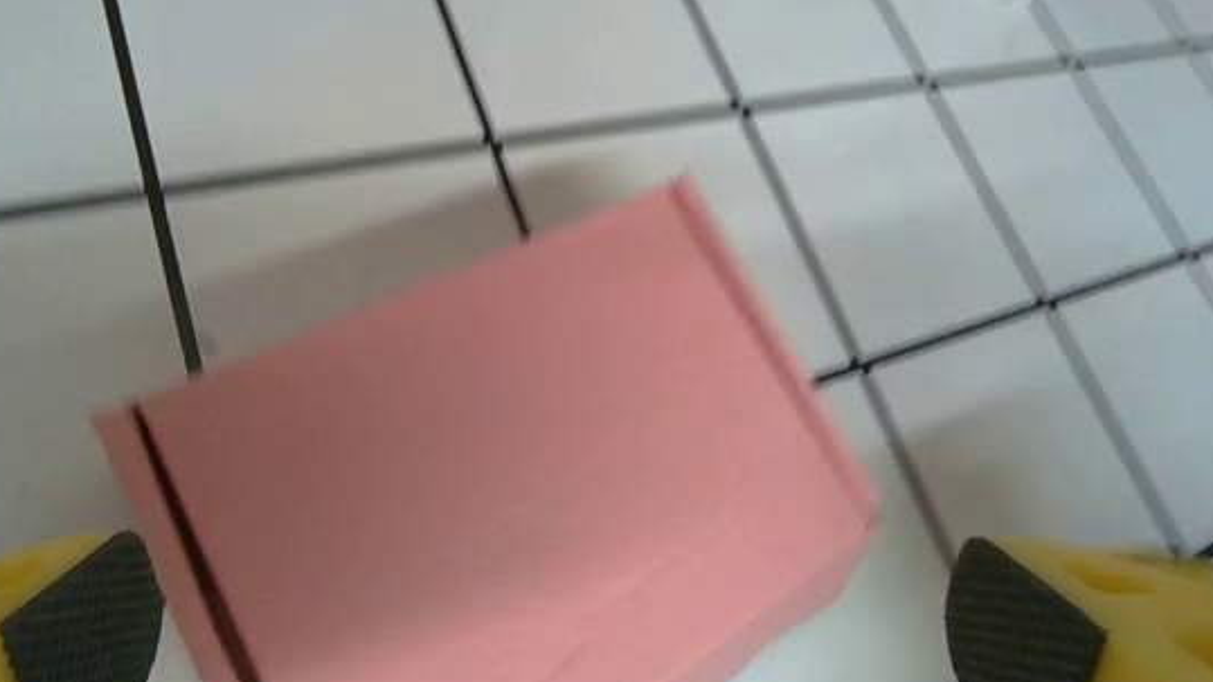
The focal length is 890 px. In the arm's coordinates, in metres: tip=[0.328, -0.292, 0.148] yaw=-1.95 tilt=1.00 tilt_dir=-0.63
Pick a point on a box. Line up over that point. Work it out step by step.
Box: at (500, 473)
Where the gripper would land: (371, 643)
Error right in the image: about 0.025 m
Error up in the image: about 0.036 m
Image right, in the arm's axes = (cos(yaw), sin(yaw)) = (cos(-1.95), sin(-1.95)) = (-0.370, -0.929)
Image up, in the arm's axes = (-sin(yaw), cos(yaw)) = (0.929, -0.370)
Move = error right * image right + error up * image up = 0.025 * (-0.370, -0.929) + 0.036 * (0.929, -0.370) = (0.024, -0.037) m
Goal = tip + move = (0.328, -0.292) + (0.024, -0.037) = (0.352, -0.329) m
Distance to move = sqrt(0.024^2 + (-0.037)^2) = 0.044 m
Lined up before the move (within 0.02 m)? 0.044 >= 0.02, so no
